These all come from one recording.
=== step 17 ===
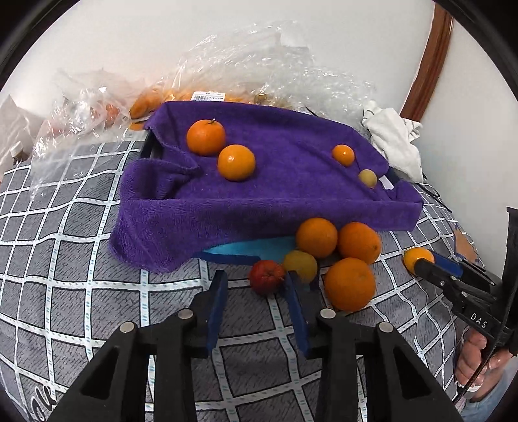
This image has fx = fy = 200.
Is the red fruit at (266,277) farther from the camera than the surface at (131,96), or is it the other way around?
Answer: surface at (131,96)
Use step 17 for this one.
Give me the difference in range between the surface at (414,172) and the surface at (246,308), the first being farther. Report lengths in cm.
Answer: 17.3
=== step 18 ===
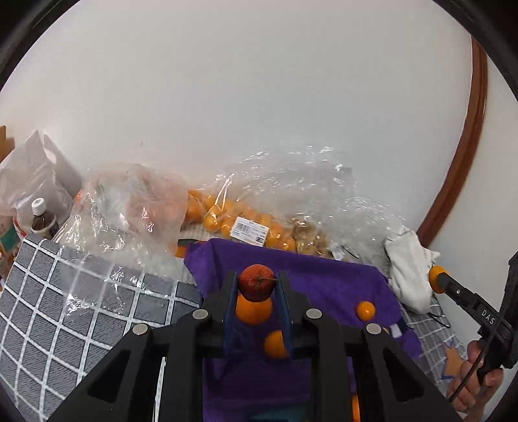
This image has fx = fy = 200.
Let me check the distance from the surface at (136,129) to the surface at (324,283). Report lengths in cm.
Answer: 44.7
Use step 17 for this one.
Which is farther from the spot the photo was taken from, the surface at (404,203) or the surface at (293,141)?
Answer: surface at (293,141)
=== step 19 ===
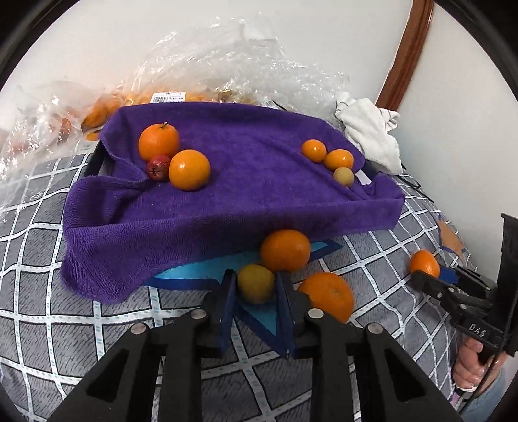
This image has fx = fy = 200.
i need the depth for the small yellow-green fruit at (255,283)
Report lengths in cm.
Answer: 11.1
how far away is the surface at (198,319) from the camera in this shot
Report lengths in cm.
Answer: 7.2
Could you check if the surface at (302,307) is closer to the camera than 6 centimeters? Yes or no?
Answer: no
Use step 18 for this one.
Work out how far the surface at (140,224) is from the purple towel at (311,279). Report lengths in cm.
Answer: 26.7
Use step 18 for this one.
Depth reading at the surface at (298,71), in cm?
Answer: 28.2
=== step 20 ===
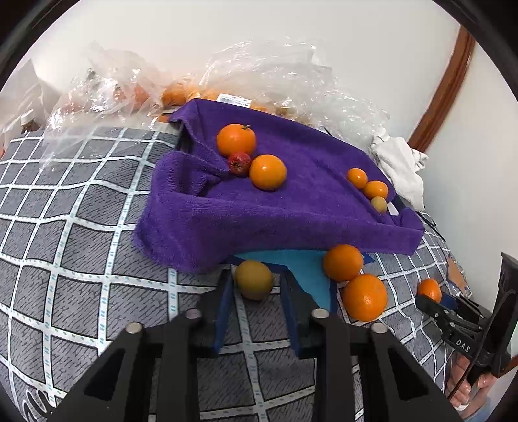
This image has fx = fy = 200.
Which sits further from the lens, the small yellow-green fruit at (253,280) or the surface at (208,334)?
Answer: small yellow-green fruit at (253,280)
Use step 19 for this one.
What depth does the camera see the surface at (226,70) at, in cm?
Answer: 29.0
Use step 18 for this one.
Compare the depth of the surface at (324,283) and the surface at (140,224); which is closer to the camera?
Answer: surface at (140,224)
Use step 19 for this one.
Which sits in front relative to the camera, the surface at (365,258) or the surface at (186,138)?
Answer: surface at (365,258)
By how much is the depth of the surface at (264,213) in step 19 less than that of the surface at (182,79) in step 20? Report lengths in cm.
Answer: 15.7
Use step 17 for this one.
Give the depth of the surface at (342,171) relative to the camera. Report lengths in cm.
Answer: 24.0
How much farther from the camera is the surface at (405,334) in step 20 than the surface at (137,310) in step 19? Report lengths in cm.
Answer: 4.0
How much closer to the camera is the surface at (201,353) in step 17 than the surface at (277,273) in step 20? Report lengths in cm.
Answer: 8.0
